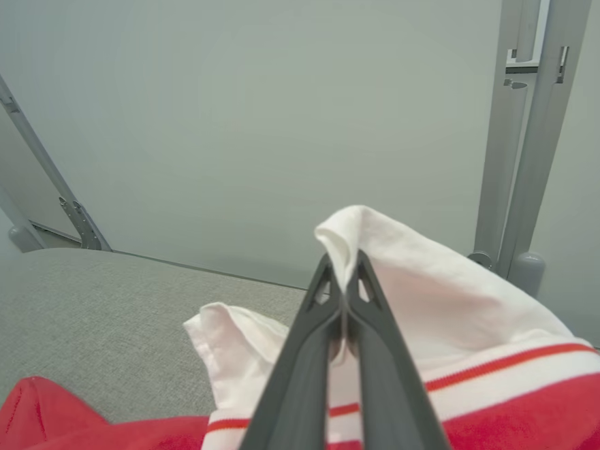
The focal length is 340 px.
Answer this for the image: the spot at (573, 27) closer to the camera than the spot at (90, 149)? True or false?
True.
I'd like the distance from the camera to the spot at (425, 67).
Approximately 14.8in.
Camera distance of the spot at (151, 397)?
Approximately 9.2in.
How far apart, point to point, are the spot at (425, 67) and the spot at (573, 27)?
Approximately 5.7in.
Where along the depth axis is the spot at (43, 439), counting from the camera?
Approximately 8.4in.
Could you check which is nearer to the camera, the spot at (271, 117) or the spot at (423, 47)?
The spot at (423, 47).
